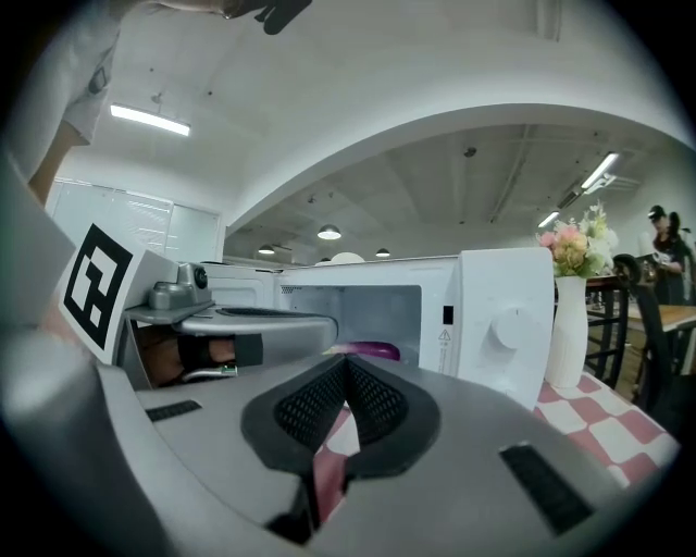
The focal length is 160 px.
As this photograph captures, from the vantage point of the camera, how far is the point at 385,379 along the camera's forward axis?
7.3 cm

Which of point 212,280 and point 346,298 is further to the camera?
point 346,298

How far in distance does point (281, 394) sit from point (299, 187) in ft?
6.89

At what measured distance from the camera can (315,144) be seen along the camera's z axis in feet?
4.75

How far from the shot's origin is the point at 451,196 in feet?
9.45

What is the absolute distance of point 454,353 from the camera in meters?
0.16

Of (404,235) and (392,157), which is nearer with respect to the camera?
(392,157)

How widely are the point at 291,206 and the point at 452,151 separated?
10.816ft

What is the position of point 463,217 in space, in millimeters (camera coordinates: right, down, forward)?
(2865, -1499, 3510)

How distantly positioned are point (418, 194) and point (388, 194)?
0.61m

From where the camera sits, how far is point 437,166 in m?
2.22

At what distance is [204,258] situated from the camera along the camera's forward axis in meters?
2.37

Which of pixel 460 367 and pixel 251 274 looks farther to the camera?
pixel 251 274

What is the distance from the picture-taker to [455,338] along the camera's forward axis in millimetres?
159

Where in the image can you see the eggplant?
(371,349)

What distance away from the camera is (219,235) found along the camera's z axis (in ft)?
8.37

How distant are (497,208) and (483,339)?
4563 mm

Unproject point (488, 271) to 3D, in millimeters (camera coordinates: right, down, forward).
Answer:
(133, -5, 130)
